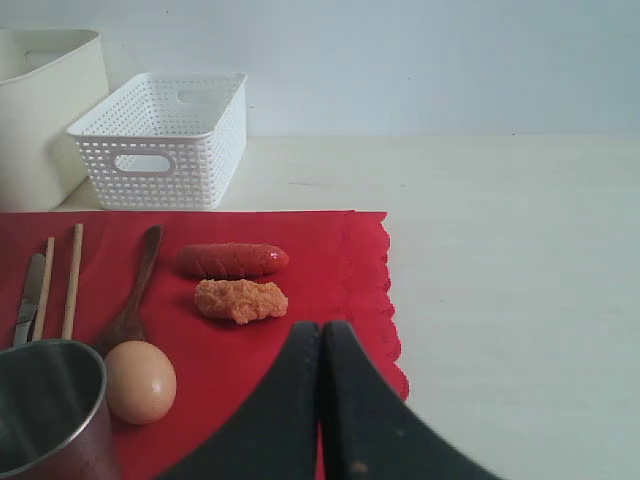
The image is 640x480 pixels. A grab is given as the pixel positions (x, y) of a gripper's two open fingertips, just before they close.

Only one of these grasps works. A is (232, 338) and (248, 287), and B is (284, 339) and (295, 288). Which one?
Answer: A

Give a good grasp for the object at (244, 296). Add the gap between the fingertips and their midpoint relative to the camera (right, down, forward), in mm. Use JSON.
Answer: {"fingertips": [[190, 291], [256, 338]], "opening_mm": 78, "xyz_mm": [-73, 71, 377]}

